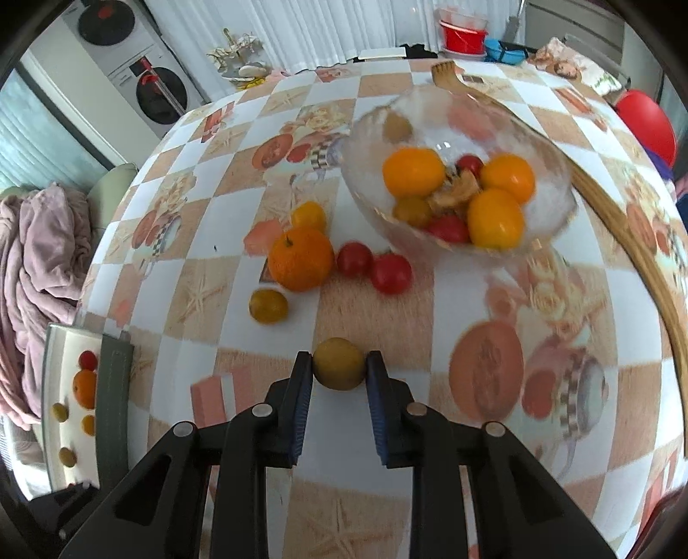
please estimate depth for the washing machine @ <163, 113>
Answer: about 125.0 cm
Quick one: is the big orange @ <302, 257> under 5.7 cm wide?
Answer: yes
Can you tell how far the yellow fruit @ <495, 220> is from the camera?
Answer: about 10.5 cm
